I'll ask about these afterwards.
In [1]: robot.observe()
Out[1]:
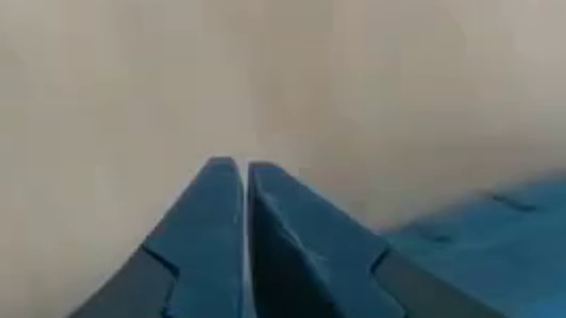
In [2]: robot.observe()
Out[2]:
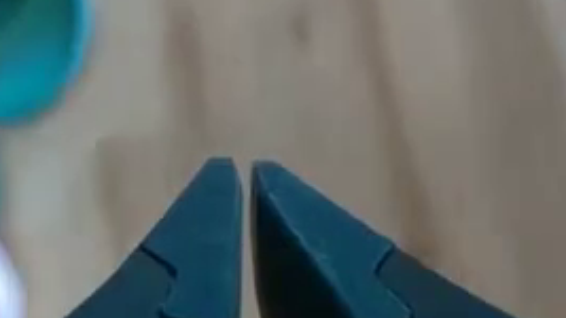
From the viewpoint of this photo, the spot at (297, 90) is 390 mm away.
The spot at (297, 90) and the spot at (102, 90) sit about 108 mm from each other.
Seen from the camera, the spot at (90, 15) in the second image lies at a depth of 360 mm.
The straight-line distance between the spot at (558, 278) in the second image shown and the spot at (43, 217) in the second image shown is 293 mm.
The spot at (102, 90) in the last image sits 362 mm from the camera.
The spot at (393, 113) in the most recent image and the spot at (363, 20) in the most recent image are 56 mm apart.
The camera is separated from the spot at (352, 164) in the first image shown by 332 mm.
